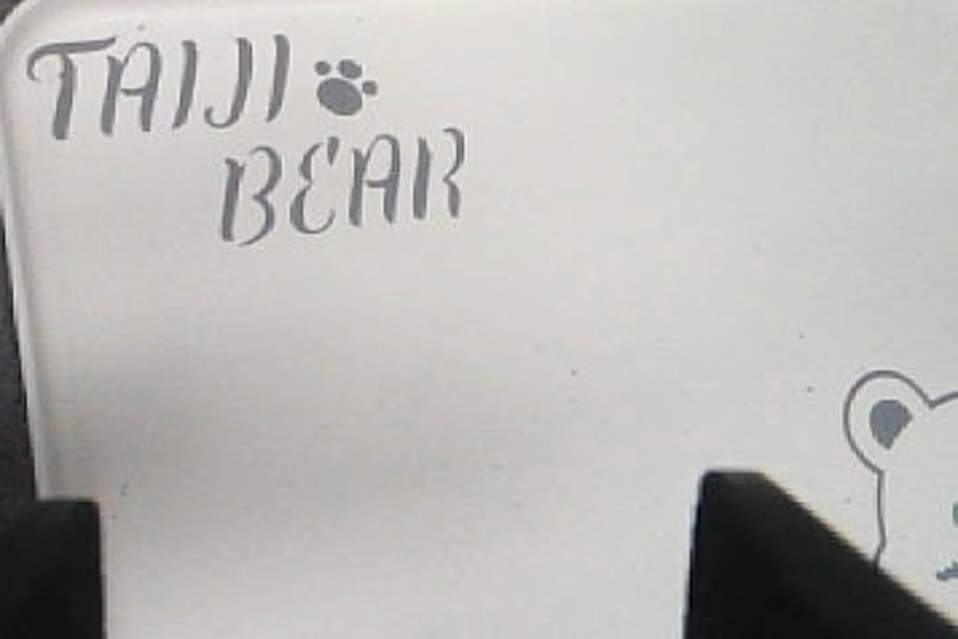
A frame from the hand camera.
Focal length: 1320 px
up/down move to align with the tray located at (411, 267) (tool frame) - Down: 8.4 cm.
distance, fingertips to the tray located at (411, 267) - 28.2 cm.
